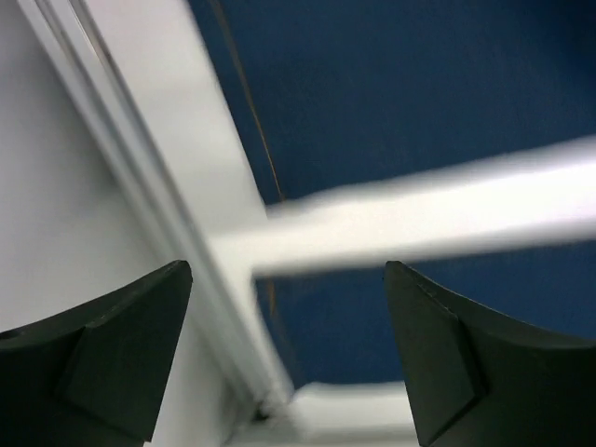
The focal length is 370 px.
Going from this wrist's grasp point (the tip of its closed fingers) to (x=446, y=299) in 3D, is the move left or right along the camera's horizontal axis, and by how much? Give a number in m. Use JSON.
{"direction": "right", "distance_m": 0.045}

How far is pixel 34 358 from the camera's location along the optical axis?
63 mm

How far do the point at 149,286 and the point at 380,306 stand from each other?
0.215m

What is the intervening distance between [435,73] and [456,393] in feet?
0.532

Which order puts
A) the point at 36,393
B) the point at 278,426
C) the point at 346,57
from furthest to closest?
the point at 278,426, the point at 346,57, the point at 36,393

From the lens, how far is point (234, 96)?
201mm

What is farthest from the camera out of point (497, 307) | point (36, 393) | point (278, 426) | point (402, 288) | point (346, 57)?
point (278, 426)

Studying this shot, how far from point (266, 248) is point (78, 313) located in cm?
17.7

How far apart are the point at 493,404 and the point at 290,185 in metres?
0.182

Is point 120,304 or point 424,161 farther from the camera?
point 424,161

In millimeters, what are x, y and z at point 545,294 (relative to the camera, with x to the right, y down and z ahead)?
(185, 50, 271)

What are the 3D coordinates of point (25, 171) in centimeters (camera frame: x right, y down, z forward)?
(-17.8, -3.7, 23.2)

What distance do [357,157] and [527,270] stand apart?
0.506 ft

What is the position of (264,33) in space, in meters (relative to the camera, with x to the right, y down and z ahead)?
(-0.018, -0.098, 0.182)

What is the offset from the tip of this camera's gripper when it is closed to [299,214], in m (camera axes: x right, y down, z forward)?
(0.005, -0.026, 0.096)

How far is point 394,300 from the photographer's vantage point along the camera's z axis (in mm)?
134

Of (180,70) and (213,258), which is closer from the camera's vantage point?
(180,70)

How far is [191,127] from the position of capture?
0.702ft

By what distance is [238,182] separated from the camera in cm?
23.4

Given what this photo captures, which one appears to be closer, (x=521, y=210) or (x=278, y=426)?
(x=521, y=210)

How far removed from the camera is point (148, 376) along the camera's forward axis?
109mm

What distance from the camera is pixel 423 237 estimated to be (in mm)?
248

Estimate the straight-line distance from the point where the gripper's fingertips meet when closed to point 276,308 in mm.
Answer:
159

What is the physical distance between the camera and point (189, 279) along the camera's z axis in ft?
0.491

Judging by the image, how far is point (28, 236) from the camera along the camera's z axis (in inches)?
9.37

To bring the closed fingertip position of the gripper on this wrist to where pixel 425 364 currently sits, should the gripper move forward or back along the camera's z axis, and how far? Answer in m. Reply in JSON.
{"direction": "back", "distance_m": 0.048}

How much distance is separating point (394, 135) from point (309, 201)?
0.067m
